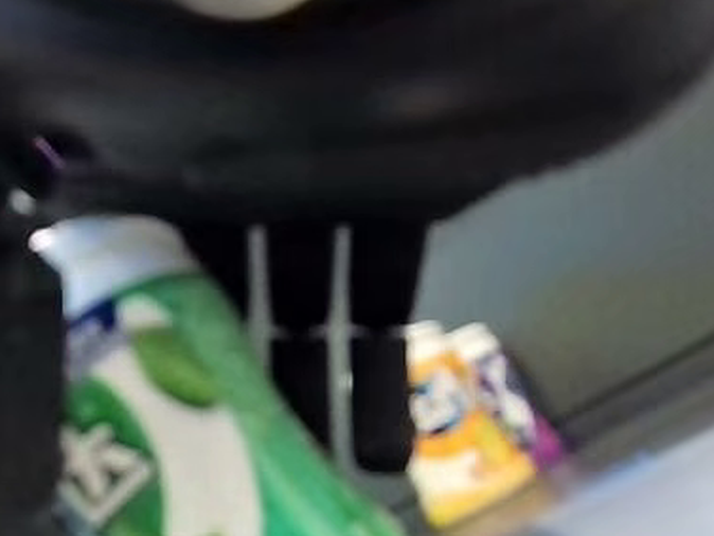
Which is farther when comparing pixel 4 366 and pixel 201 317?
pixel 201 317

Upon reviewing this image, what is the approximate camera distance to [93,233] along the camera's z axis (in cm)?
8.8

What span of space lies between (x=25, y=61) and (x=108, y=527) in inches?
2.23

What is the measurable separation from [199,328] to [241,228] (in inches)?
0.90

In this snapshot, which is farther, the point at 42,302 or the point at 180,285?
the point at 180,285

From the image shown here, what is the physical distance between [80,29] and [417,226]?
0.243 feet

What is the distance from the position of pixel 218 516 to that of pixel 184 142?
0.158 feet

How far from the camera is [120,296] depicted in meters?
0.079

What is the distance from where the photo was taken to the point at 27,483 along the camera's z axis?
0.055 meters

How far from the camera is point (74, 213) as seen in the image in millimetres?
71

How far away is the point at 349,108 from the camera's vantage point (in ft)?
0.173

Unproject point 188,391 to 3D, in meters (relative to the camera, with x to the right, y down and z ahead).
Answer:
(-0.023, 0.017, 0.075)

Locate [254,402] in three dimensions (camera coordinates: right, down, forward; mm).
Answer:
(-15, 19, 79)

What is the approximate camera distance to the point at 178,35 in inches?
1.86

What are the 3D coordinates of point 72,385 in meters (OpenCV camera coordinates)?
(-0.039, 0.016, 0.073)

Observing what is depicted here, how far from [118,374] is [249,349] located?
0.021 m

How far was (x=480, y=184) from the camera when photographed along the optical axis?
0.066m

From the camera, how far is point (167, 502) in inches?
2.80

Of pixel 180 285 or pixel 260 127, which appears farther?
pixel 180 285

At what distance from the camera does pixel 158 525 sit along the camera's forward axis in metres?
0.070

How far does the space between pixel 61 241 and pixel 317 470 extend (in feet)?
0.170
